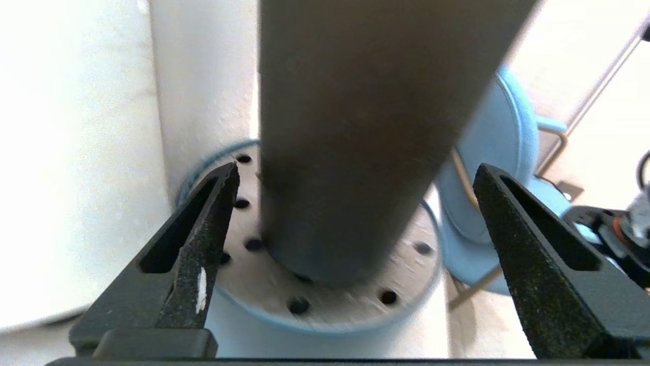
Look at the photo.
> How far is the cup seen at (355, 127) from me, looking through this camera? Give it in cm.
The cup seen at (355, 127) appears at a camera distance of 9.7 centimetres.
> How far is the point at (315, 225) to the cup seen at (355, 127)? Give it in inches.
The straight-line distance between the point at (315, 225) and the cup seen at (355, 127) is 1.8 inches.
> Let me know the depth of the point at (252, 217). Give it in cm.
The z-distance from the camera to the point at (252, 217) is 16.3 centimetres.
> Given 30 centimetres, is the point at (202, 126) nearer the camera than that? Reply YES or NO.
YES
